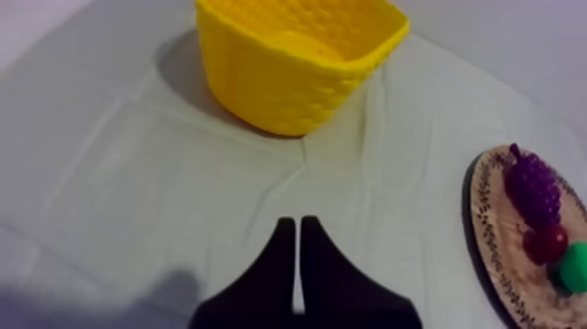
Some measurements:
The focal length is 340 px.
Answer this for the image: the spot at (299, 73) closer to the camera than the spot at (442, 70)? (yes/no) Yes.
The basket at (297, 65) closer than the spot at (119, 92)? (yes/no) Yes.
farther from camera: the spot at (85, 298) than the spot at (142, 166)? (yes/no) No.
